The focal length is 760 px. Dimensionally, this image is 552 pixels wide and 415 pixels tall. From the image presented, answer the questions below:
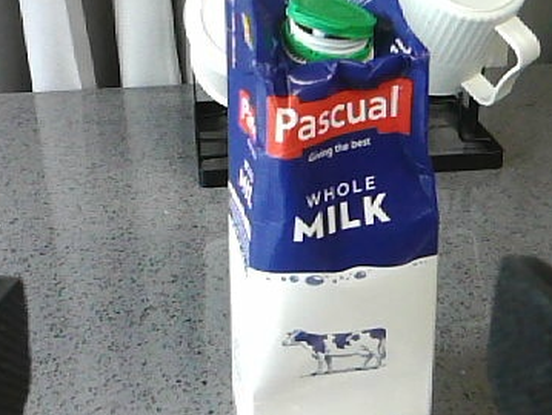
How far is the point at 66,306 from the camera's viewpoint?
427 mm

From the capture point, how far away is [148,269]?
0.456 metres

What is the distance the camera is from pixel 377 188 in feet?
0.838

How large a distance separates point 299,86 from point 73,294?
250mm

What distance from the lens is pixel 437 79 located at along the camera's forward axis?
20.61 inches

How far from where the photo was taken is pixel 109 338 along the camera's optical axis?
0.404 metres

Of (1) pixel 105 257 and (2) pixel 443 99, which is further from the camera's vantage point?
(2) pixel 443 99

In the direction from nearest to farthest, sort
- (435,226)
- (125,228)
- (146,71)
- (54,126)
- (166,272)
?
(435,226) < (166,272) < (125,228) < (54,126) < (146,71)

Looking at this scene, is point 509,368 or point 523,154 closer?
point 509,368

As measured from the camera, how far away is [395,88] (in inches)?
9.63

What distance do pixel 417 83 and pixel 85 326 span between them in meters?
0.247

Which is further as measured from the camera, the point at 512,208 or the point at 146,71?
the point at 146,71

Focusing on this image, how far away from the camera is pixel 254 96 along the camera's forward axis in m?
0.242

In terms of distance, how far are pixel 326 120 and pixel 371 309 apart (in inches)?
2.93

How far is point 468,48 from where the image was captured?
0.489 meters

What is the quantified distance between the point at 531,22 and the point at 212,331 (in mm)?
519

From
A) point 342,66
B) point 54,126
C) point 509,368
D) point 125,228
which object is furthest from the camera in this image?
point 54,126

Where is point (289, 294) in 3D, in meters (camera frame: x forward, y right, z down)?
(0.265, 0.005, 0.030)

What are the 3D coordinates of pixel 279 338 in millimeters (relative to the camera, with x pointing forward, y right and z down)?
(277, 1, 46)

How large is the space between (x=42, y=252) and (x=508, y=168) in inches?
12.97

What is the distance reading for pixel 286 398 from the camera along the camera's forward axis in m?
0.294

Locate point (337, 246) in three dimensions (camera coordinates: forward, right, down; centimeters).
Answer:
(25.9, 2.1, 1.3)
